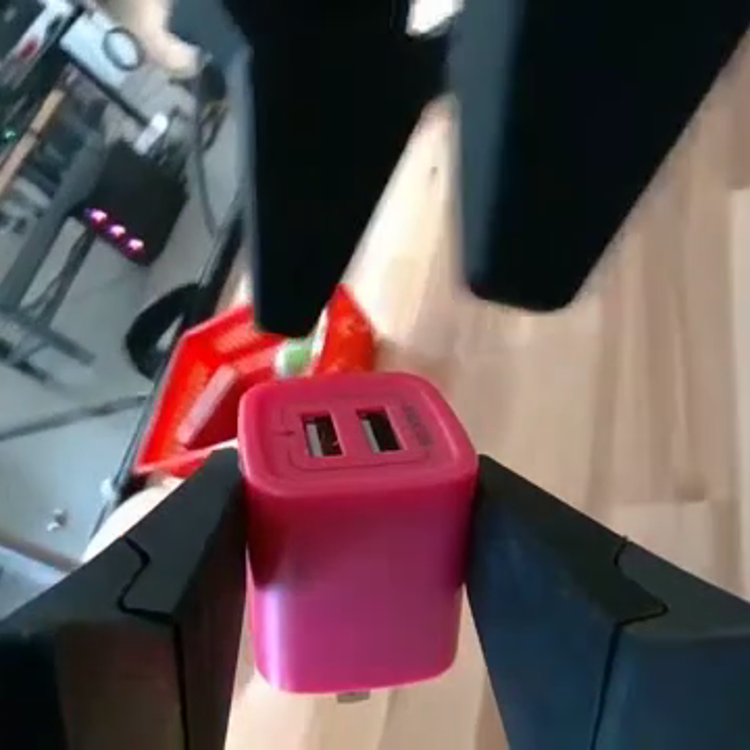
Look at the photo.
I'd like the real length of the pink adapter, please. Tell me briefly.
Roughly 5.0 centimetres at its longest.

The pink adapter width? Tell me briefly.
Around 3.0 centimetres across.

